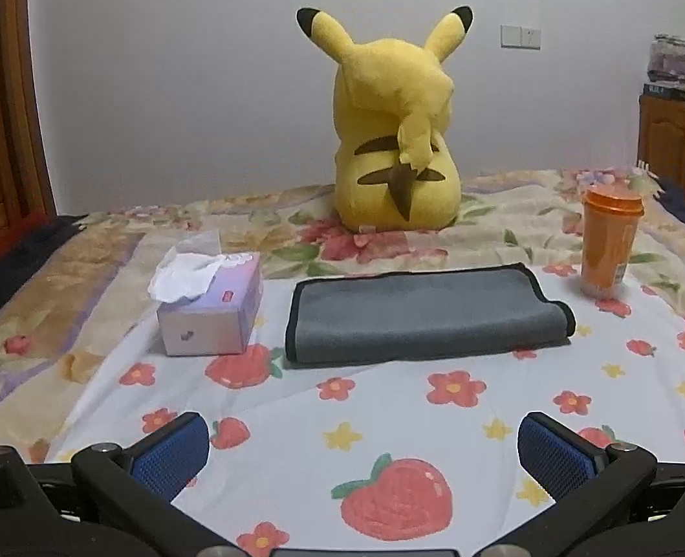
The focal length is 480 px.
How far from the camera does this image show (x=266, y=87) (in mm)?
1694

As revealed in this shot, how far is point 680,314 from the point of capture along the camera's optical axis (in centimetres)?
53.3

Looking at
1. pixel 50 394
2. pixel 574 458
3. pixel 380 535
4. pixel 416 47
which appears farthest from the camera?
pixel 416 47

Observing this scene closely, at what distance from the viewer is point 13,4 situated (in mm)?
1329

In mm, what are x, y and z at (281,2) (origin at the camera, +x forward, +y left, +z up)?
(1564, 235, 1020)

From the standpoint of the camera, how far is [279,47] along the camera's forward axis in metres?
1.634

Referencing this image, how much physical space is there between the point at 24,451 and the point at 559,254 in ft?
2.559

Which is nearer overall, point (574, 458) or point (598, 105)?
point (574, 458)

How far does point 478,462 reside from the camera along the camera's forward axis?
1.084ft

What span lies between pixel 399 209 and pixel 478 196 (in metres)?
0.298

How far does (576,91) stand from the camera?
1722 millimetres

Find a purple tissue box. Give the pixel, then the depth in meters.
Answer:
(210, 305), 0.475 meters

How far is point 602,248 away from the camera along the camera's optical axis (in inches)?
20.95

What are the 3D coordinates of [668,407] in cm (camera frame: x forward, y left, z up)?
(35.3, -29.5, -11.4)

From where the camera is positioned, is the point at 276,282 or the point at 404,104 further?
the point at 404,104

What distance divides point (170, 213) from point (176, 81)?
0.900 meters

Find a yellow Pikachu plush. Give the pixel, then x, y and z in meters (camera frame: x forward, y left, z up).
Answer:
(394, 129), at (0.808, -0.089, 0.259)

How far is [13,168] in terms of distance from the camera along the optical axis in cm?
81.1

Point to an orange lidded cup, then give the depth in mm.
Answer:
[610,239], 520 mm

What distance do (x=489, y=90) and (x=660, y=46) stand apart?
0.804m
